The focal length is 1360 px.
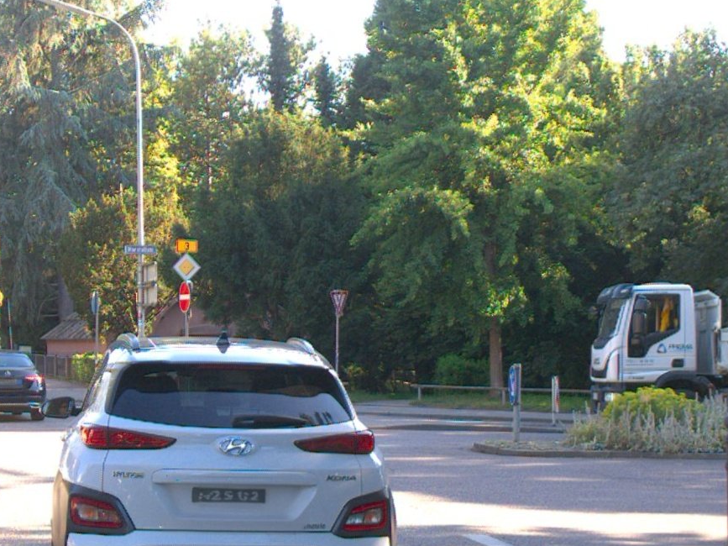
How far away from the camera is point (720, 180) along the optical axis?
3566 cm

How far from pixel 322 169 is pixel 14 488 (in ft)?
88.3

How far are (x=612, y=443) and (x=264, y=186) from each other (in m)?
22.9

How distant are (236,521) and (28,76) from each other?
66775mm

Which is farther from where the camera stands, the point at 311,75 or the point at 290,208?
the point at 311,75

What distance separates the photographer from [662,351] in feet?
82.7

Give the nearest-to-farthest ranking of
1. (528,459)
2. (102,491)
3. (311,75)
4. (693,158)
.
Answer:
(102,491), (528,459), (693,158), (311,75)

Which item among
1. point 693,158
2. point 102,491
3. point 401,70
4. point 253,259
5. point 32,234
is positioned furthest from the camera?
point 32,234

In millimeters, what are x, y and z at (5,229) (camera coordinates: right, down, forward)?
(-17363, -2017, 64738)

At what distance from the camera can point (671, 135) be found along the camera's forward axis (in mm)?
37565

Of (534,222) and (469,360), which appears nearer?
(534,222)

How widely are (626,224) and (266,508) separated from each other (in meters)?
31.5

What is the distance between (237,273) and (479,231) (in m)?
7.54

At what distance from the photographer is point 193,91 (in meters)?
78.5

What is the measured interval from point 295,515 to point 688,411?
16.7 meters

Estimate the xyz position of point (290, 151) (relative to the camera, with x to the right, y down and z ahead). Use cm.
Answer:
(-230, -360, 4239)

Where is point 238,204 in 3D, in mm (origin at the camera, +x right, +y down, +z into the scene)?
(-3964, -2064, 42763)

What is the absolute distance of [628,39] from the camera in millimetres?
46955

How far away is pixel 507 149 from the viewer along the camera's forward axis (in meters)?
39.4

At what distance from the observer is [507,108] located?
39.1 meters

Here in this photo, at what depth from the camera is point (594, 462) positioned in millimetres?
19753

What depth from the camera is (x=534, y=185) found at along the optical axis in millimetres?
38657

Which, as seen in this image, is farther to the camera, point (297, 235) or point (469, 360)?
point (469, 360)
